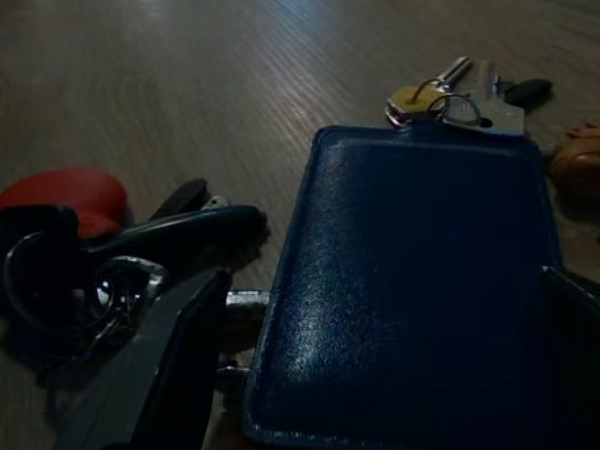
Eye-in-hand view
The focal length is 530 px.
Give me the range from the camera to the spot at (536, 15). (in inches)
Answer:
9.5 in
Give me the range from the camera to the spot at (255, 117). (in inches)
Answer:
7.7 in
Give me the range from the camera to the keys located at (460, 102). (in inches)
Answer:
6.7 in
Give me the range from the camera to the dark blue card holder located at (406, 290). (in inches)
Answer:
4.3 in
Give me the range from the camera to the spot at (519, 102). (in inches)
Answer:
7.1 in
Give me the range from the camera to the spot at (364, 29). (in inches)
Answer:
9.5 in
